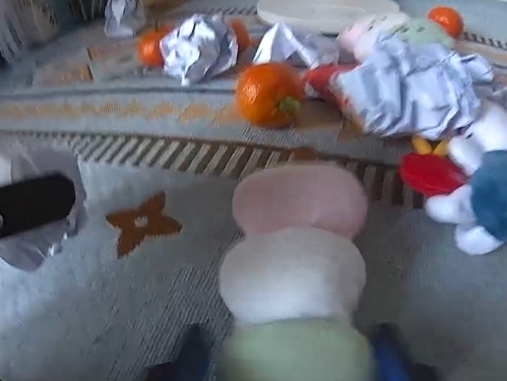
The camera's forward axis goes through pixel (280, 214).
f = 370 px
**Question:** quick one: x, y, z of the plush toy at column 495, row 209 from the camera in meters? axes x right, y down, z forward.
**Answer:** (0.084, -0.011, 0.131)

